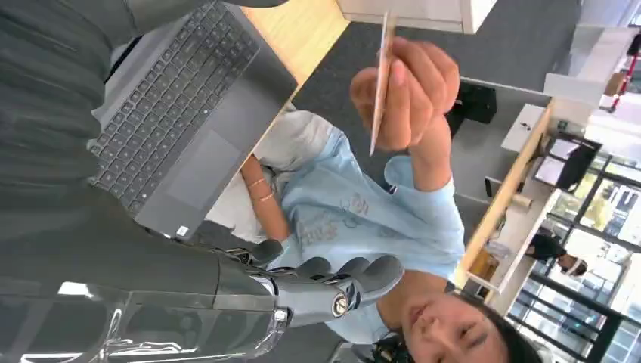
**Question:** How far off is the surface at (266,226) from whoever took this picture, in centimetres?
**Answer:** Approximately 80.5 cm.

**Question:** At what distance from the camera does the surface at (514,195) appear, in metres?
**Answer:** It's 2.257 m away.

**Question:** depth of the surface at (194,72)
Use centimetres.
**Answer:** Its depth is about 44.9 cm.

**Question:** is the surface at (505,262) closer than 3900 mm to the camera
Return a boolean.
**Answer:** True

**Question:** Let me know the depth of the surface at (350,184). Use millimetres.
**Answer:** Roughly 760 mm.

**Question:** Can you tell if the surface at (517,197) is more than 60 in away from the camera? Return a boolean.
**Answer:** True

